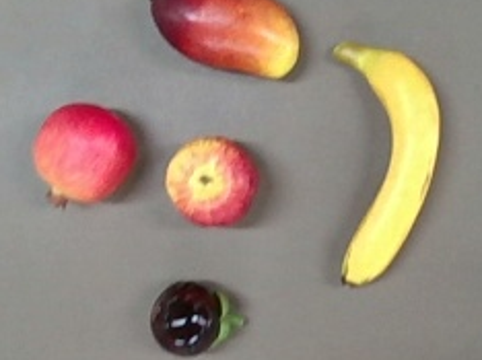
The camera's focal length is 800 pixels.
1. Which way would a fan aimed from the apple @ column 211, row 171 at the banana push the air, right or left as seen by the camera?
Right
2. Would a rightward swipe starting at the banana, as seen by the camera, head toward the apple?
No
